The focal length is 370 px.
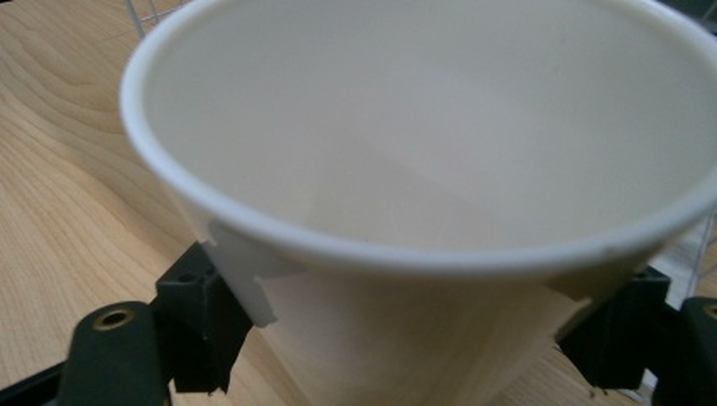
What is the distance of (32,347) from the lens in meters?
0.159

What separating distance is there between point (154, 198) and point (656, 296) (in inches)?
9.11

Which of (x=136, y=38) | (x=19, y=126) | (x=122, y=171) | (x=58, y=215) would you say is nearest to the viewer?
(x=58, y=215)

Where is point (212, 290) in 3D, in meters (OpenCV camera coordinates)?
(-0.028, 0.017, 0.070)

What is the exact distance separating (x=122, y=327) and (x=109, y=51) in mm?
365

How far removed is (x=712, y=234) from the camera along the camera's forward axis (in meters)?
0.192

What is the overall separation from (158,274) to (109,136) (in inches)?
5.15

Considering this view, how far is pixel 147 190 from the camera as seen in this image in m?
0.221

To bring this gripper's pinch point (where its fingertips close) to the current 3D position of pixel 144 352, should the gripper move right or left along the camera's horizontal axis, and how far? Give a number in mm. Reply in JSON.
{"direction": "left", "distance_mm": 42}

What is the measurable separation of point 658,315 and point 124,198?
0.809ft

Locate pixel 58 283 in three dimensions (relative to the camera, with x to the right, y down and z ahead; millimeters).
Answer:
(-147, 40, 179)

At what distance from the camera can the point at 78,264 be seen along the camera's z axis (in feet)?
0.613

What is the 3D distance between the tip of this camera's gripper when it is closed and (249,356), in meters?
0.095

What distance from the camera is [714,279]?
0.176 metres

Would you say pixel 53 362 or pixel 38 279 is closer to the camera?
pixel 53 362

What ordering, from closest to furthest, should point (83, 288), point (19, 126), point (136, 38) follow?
point (83, 288), point (19, 126), point (136, 38)

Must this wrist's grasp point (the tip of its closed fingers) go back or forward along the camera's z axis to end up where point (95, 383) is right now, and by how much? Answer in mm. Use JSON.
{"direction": "back", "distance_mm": 62}

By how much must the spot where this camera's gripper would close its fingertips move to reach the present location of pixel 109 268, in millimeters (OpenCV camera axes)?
(-135, 27, 73)

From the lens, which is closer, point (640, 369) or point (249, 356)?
point (640, 369)

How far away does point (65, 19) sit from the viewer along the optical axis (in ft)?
1.226

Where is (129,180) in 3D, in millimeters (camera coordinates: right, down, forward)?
(-142, -14, 227)

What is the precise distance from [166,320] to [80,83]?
320mm

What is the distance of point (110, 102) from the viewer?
0.281m

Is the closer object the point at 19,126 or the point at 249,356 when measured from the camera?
the point at 249,356

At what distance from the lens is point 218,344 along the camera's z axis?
0.236ft

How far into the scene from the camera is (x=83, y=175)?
9.01 inches
